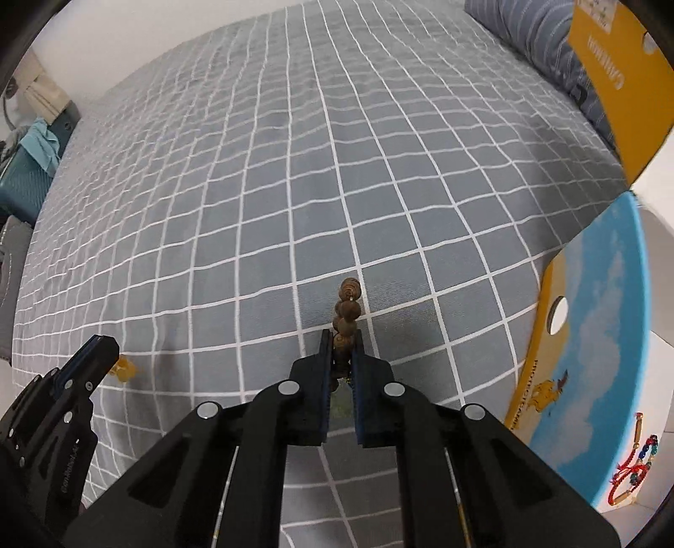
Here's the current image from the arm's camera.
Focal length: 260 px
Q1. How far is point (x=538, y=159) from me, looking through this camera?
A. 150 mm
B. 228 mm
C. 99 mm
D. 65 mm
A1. B

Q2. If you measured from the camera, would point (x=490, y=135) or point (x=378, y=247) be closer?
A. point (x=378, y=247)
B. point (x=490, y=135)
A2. A

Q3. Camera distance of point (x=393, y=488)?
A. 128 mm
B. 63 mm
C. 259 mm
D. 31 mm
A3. A

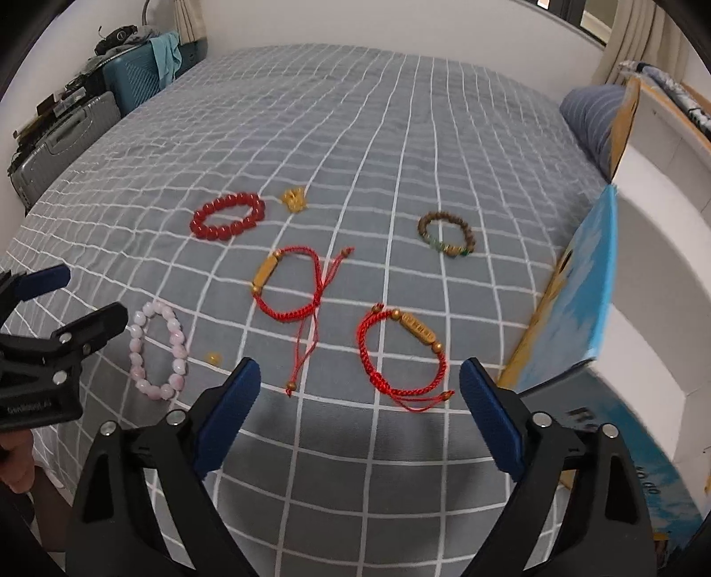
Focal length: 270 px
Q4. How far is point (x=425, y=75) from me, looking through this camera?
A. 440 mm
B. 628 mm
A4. B

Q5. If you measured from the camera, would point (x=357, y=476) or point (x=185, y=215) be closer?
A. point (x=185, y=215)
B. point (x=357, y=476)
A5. B

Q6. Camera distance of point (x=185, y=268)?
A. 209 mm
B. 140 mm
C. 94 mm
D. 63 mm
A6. A

